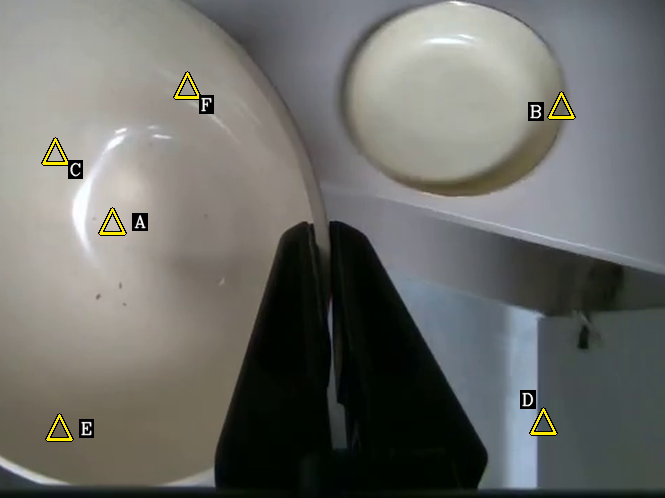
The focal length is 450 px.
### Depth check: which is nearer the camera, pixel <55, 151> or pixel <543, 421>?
Pixel <55, 151>

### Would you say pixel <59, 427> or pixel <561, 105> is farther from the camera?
Pixel <561, 105>

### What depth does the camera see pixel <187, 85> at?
15.0 cm

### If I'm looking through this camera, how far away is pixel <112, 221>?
17.7 cm

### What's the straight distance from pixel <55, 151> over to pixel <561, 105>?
33.0 cm

